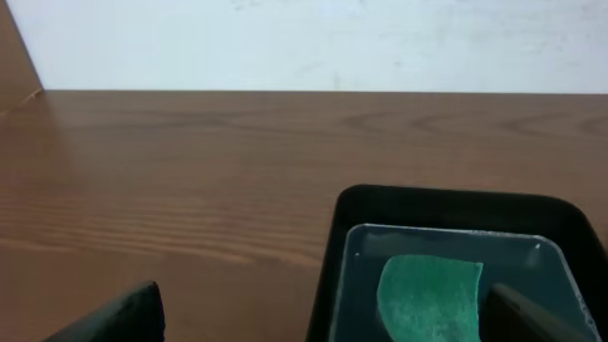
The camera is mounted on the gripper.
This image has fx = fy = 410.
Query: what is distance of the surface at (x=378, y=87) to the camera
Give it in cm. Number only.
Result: 58.1
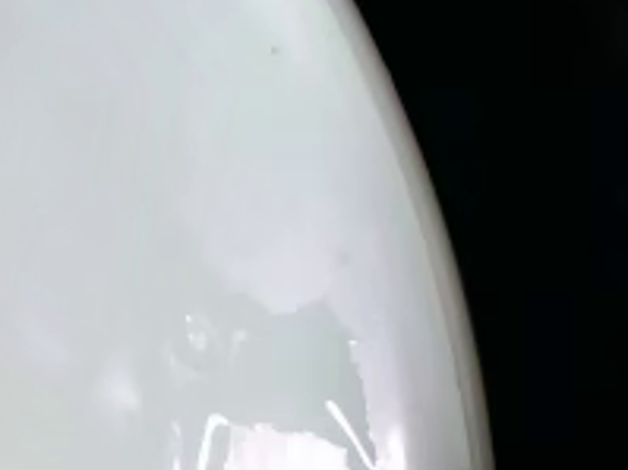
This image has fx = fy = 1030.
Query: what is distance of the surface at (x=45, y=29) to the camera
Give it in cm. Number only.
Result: 11.1
